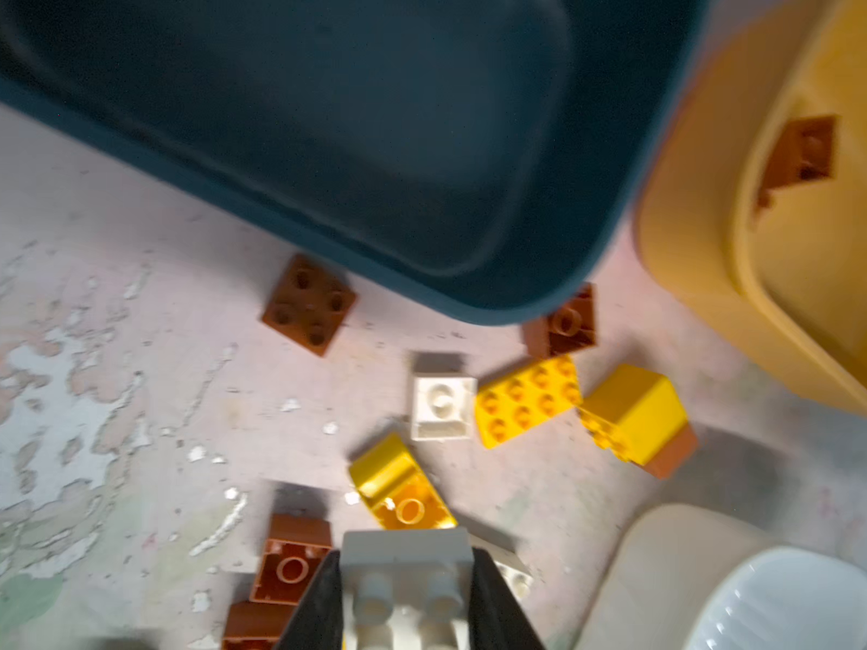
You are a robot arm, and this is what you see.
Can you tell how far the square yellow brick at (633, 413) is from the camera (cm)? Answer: About 20.0 centimeters from the camera.
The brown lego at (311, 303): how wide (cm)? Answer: Maybe 3.0 centimeters.
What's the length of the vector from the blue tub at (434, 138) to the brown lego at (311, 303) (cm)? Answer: Approximately 9.3 centimeters.
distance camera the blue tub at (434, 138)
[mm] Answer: Around 172 millimeters.
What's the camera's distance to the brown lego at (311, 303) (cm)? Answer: Approximately 15.7 centimeters.
